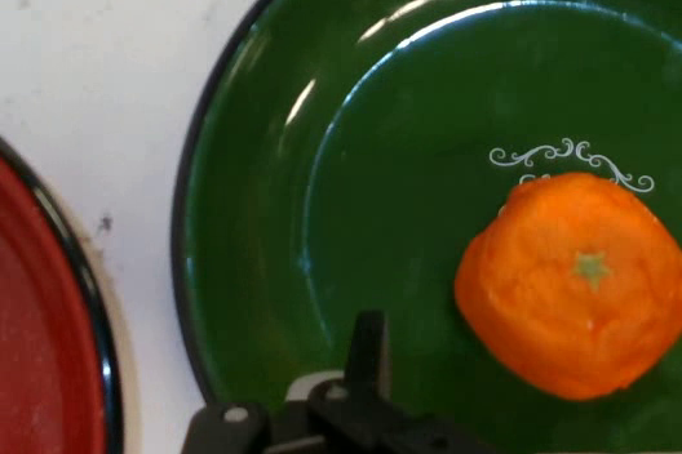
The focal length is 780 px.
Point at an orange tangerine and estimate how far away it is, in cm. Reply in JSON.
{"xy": [575, 279], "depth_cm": 20.5}
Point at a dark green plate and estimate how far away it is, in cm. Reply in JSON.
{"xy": [388, 79], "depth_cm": 26.4}
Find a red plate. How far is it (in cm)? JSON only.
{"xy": [45, 378], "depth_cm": 24.1}
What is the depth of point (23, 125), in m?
0.27
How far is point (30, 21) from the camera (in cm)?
27.2
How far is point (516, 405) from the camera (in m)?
0.24
